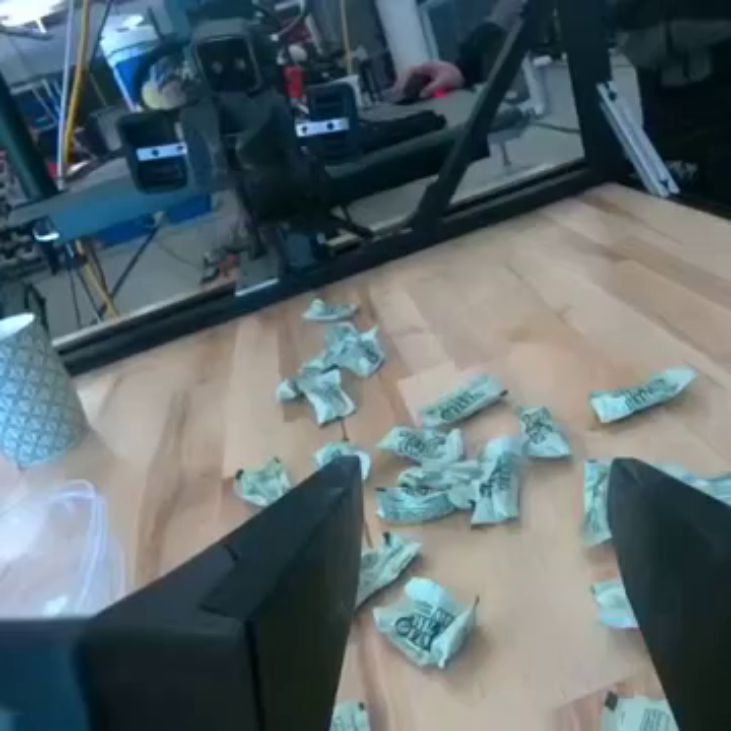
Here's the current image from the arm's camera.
Q1. Does reaching the green packet seen at column 429, row 622 mean moving the hand left or right?
1. left
2. right
A1. 1

Q2. How far is it, along the gripper's heading, from the fingertips to the green packet seen at column 429, row 622?
1. 66 mm
2. 138 mm
3. 95 mm
A2. 3

Q3. Identify whether the end effector should move up or down in the wrist image to point at the green packet seen at column 429, row 622.
1. down
2. up
A3. 1

